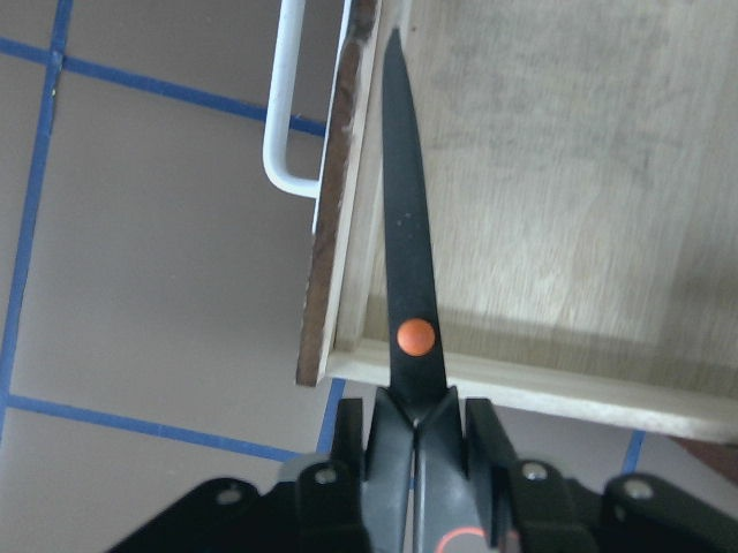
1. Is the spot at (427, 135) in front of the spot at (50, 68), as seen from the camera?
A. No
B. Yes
B.
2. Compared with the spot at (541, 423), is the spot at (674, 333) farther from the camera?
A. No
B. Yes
A.
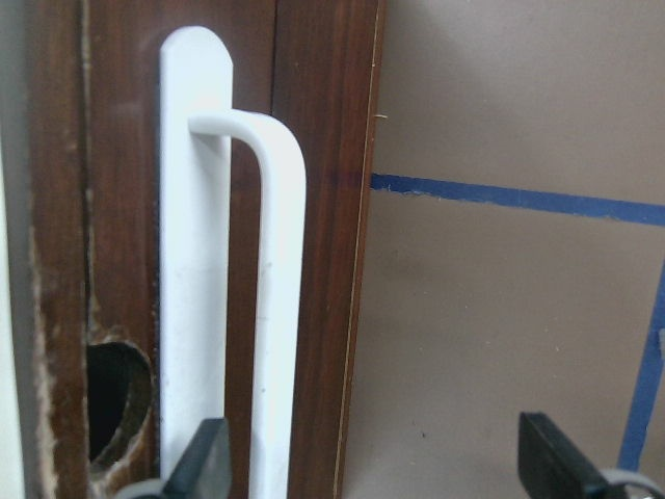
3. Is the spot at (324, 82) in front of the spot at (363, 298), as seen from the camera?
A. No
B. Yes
B.
